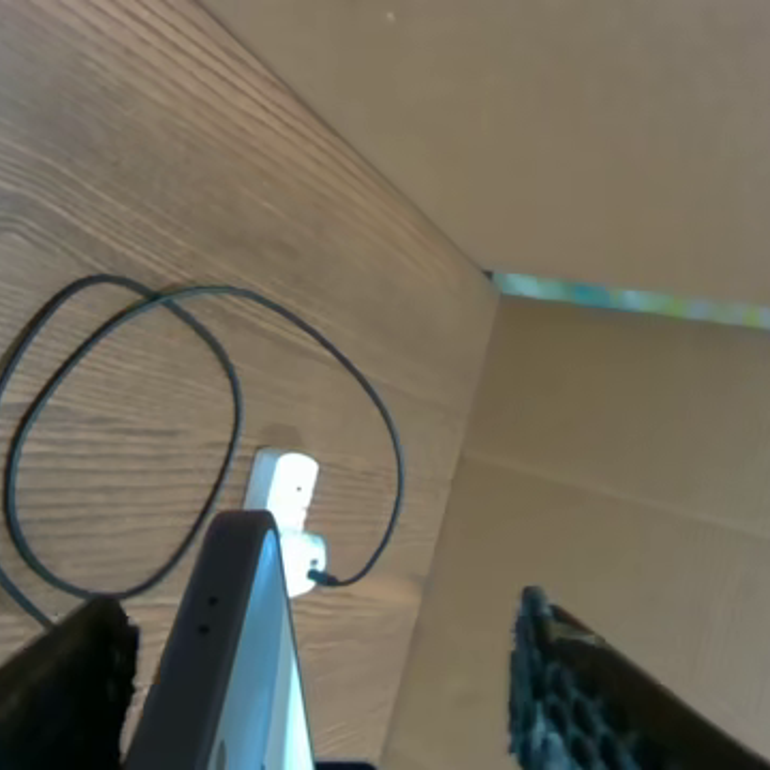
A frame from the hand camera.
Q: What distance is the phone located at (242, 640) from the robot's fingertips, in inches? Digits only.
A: 0.6
